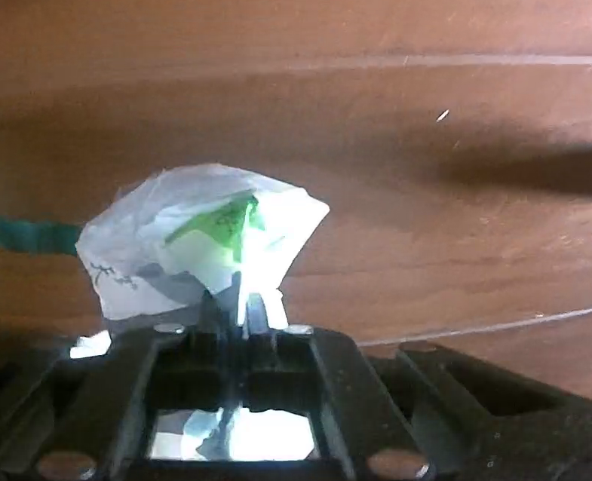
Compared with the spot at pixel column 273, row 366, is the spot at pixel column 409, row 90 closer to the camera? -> no
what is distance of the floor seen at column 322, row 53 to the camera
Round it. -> Looks like 11 in.
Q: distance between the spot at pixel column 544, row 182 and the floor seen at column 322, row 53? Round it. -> Around 6 in.
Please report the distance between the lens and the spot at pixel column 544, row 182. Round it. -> The depth is 12 in.
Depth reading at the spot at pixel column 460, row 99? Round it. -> About 11 in.
